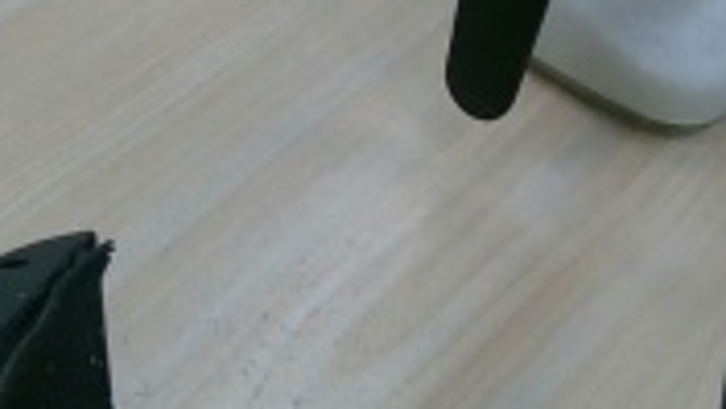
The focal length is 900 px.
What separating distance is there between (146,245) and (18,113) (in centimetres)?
4.8

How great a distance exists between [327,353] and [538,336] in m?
0.039

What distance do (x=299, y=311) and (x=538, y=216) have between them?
0.174 feet

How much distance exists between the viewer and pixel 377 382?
0.522 ft

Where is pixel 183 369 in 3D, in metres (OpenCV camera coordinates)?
(-0.032, 0.030, 0.159)

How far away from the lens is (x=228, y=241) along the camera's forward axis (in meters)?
0.176

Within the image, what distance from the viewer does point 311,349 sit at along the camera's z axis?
0.162m

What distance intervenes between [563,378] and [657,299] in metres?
0.027

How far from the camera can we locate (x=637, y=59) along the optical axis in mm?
187

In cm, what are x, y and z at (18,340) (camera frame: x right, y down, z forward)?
(-3.0, 1.2, 7.8)

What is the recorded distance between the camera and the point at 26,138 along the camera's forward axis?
191 millimetres

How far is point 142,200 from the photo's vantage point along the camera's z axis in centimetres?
18.2

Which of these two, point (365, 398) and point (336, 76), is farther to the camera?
point (336, 76)

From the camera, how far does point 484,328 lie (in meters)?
0.167

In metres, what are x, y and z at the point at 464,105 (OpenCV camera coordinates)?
(0.019, -0.019, 0.174)

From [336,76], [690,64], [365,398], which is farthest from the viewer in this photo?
[336,76]

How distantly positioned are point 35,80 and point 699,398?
0.154 meters

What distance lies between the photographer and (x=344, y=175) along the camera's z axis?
7.39 inches

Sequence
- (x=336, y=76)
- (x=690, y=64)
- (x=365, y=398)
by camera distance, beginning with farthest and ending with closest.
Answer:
(x=336, y=76)
(x=690, y=64)
(x=365, y=398)

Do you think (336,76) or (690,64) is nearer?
(690,64)

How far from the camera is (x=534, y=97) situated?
0.204 meters
